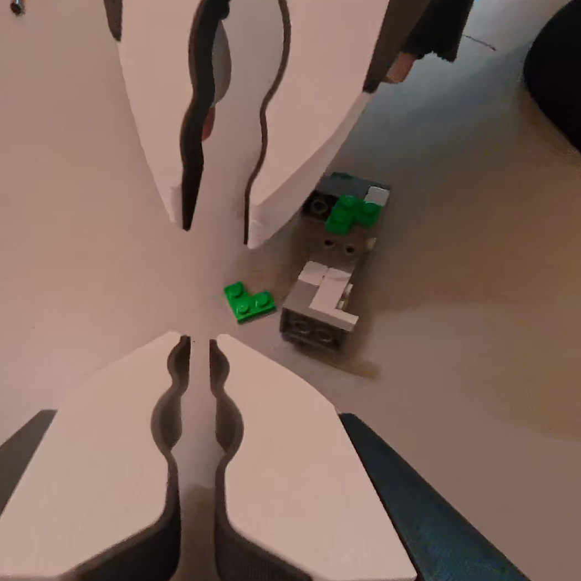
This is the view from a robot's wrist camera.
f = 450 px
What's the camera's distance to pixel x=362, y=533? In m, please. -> 0.068 m
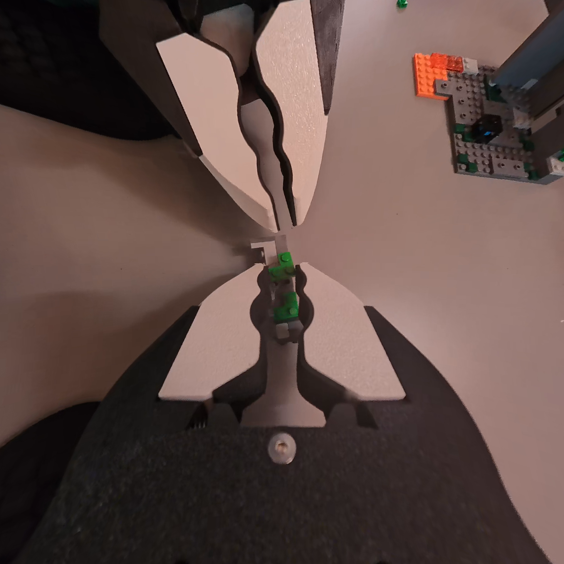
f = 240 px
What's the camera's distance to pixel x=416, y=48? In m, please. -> 0.243 m
